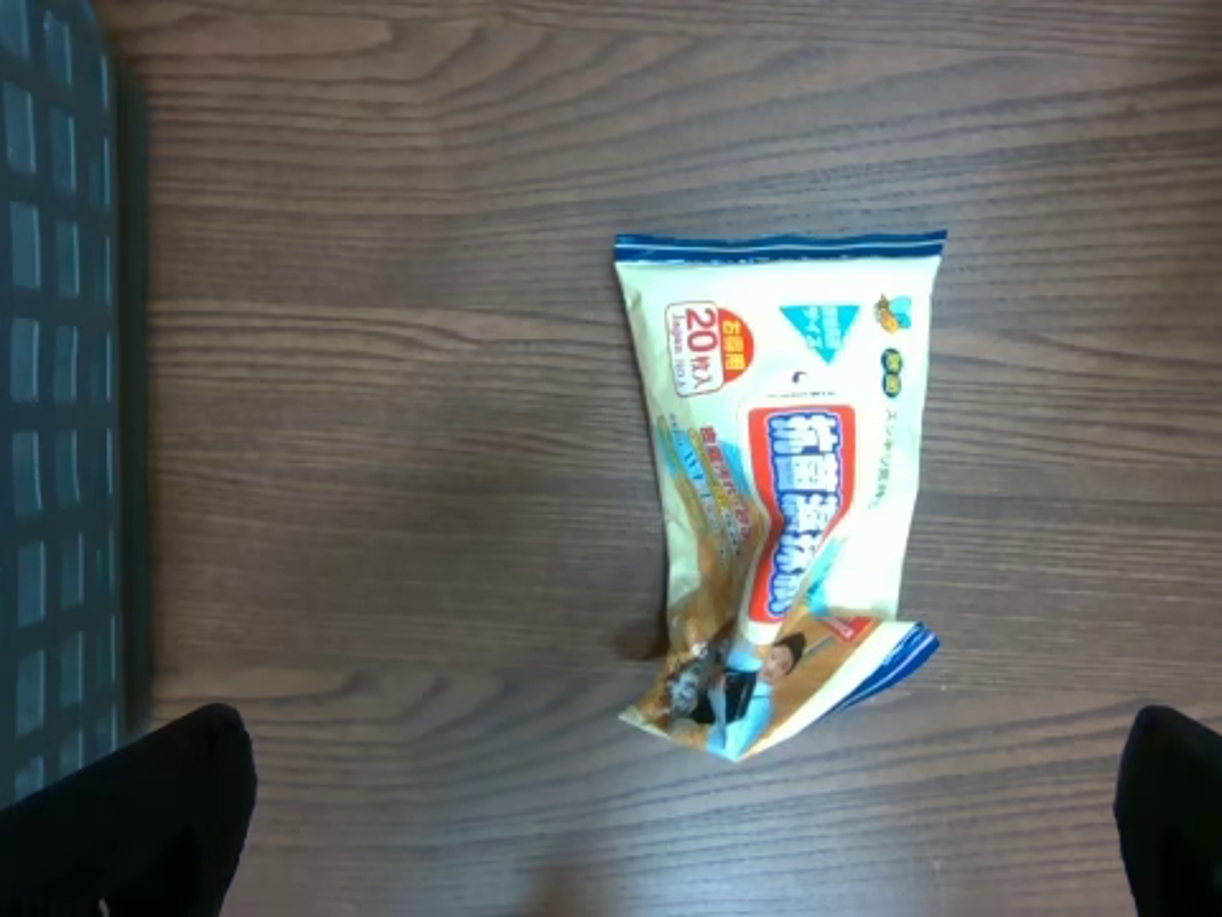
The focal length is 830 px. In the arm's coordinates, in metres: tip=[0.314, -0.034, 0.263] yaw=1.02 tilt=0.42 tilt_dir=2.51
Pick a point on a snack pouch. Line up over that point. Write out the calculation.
Snack pouch: pixel (777, 319)
Where the gripper would land: (644, 514)
Offset right in the image ~ 0.052 m
Offset up in the image ~ 0.081 m
Image right, in the arm's axes = (cos(yaw), sin(yaw)) = (cos(1.02), sin(1.02)) = (0.523, 0.852)
Image up, in the arm's axes = (-sin(yaw), cos(yaw)) = (-0.852, 0.523)
Move = offset right * image right + offset up * image up = 0.052 * (0.523, 0.852) + 0.081 * (-0.852, 0.523) = (-0.042, 0.087) m
New position = tip + move = (0.314, -0.034) + (-0.042, 0.087) = (0.272, 0.053) m
Length of the move = sqrt((-0.042)**2 + 0.087**2) = 0.097 m
Lined up before the move (within 0.02 m)? 0.097 >= 0.02, so no
